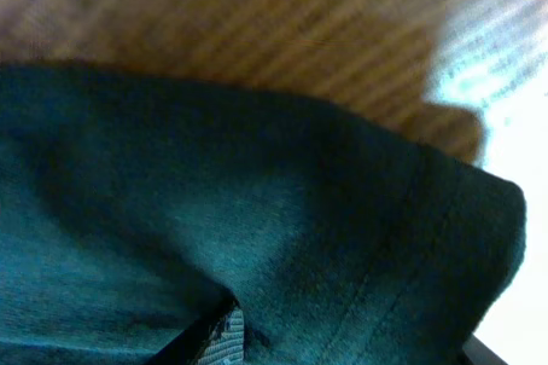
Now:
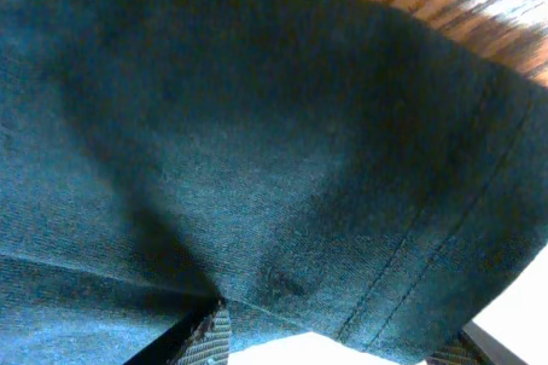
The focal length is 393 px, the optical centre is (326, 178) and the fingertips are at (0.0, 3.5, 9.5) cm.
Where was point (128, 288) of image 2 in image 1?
[98, 357]
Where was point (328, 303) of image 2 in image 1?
[291, 356]
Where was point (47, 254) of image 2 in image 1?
[15, 333]
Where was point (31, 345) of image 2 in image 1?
out of view
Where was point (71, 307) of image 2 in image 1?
out of view
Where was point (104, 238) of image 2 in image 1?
[74, 311]
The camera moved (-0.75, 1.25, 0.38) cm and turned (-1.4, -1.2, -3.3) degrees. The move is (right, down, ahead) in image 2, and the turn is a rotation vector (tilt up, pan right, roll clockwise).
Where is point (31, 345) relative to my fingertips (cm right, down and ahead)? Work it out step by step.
Same point in image 1: out of view, so can't triangulate
Depth by eye ~ 9.6 cm
Right of the camera = (x - centre x) * depth / focal length = (31 - 326) * 9.6 / 393 = -7.2 cm
Down from the camera = (y - centre y) * depth / focal length = (345 - 178) * 9.6 / 393 = 4.1 cm
From the fingertips = (right, down, depth) - fingertips = (-7.2, 4.1, 9.6) - (0.0, 3.5, 9.5) = (-7.2, 0.6, 0.1) cm
Between the fingers? no
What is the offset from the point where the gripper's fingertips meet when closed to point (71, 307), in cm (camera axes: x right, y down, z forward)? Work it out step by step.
Same point in image 1: out of view, so can't triangulate
Depth by eye ~ 8.9 cm
Right of the camera = (x - centre x) * depth / focal length = (71 - 326) * 8.9 / 393 = -5.8 cm
Down from the camera = (y - centre y) * depth / focal length = (307 - 178) * 8.9 / 393 = 2.9 cm
From the fingertips = (right, down, depth) - fingertips = (-5.8, 2.9, 8.9) - (0.0, 3.5, 9.5) = (-5.8, -0.6, -0.6) cm
Between the fingers? no
